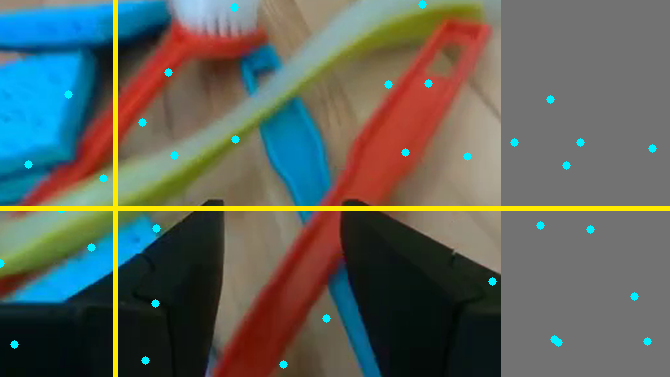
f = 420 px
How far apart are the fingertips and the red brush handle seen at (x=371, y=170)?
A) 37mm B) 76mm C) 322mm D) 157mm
A)

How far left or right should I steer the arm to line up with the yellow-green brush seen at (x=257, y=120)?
left by 6mm

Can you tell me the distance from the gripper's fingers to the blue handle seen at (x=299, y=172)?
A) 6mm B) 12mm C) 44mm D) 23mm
C)

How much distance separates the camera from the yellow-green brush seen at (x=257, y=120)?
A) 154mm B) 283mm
A)

